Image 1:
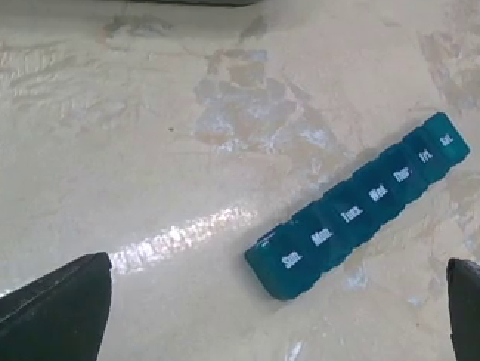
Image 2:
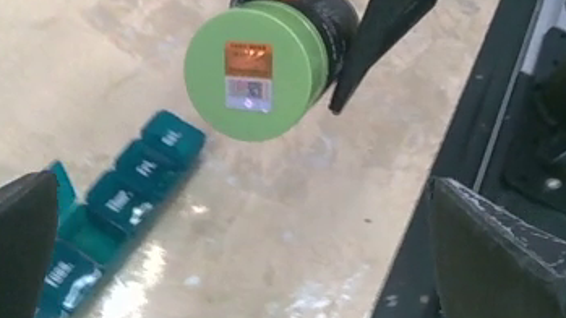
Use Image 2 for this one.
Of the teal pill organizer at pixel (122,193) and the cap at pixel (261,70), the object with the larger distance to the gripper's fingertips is the teal pill organizer.
